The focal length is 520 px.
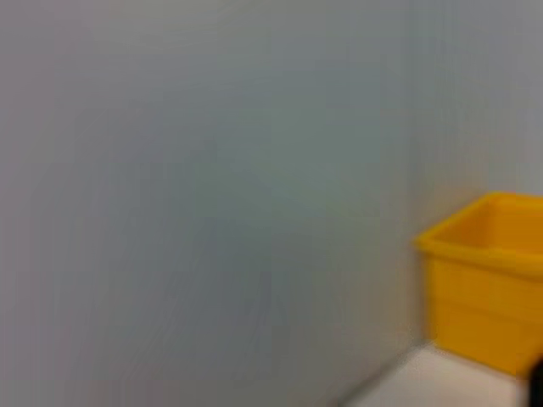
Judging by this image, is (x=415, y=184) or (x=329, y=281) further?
(x=415, y=184)

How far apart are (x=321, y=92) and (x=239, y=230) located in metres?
0.115

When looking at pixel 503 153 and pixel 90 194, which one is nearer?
pixel 90 194

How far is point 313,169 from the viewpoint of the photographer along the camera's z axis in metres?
0.375

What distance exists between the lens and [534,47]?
567 mm

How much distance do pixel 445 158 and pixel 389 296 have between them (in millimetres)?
140

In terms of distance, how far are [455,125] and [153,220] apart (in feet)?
1.055

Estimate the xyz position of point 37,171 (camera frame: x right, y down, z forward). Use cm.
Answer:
(-11.1, -1.7, 25.4)

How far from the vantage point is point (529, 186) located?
2.053ft

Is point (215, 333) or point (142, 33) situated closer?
point (142, 33)

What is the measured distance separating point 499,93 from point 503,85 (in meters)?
0.011

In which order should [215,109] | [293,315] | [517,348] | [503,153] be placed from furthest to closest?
[503,153] > [517,348] > [293,315] > [215,109]

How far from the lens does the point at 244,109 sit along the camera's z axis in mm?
326

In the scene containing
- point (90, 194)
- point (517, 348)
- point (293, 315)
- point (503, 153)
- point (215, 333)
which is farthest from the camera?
point (503, 153)

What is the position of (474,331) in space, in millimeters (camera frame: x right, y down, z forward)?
(188, 114, 471)

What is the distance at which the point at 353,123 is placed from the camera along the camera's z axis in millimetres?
395

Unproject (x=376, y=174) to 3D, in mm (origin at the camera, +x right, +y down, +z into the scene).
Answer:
(90, -26, 424)

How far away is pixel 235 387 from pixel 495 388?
9.34 inches

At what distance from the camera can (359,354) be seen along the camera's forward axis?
1.484 ft

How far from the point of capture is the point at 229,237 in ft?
1.101

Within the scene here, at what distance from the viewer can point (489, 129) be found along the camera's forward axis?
0.534 metres

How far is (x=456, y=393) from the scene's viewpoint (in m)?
0.450

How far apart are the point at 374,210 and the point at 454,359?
0.176 m
